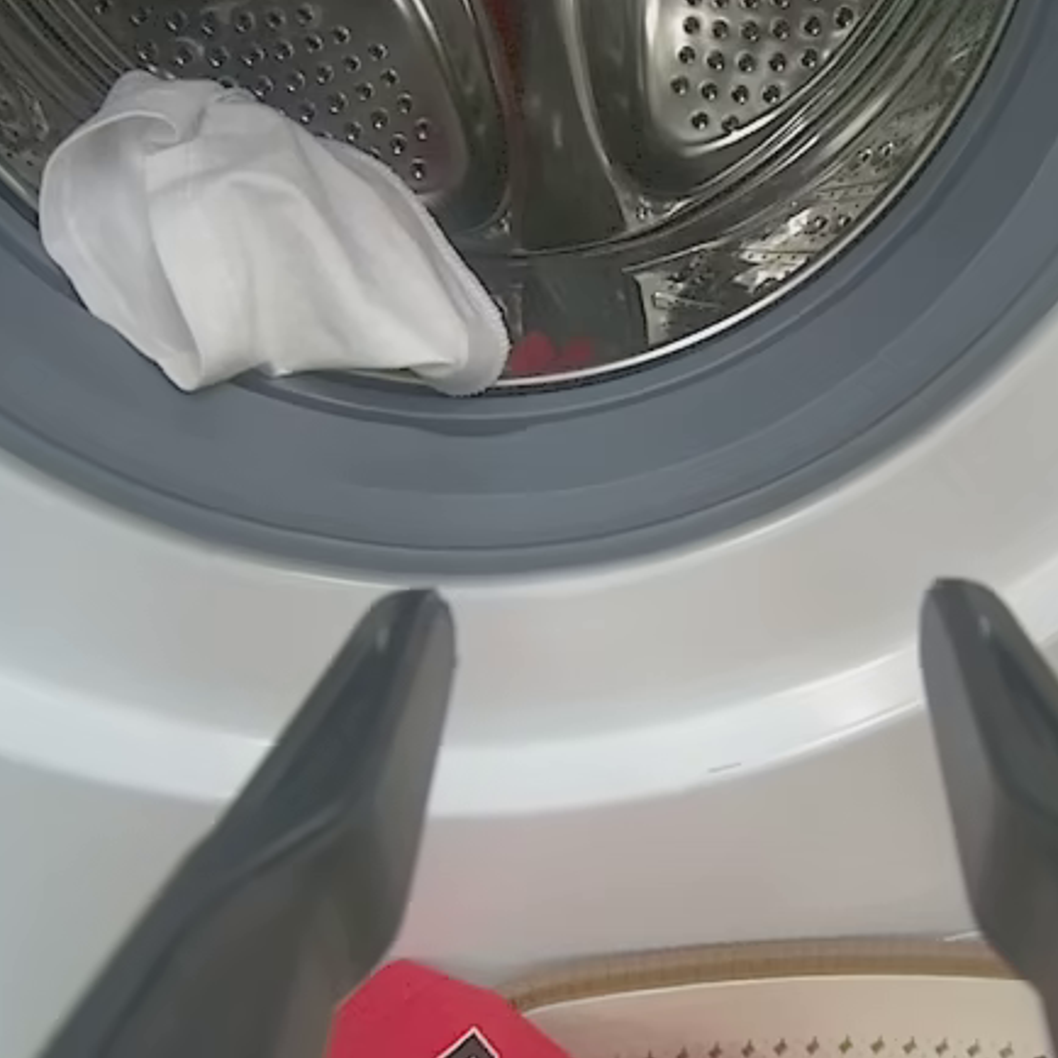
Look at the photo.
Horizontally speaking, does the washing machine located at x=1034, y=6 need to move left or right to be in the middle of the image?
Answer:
left
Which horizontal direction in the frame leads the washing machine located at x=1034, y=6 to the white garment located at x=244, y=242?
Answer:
left
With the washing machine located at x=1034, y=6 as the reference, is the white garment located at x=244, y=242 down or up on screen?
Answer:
down
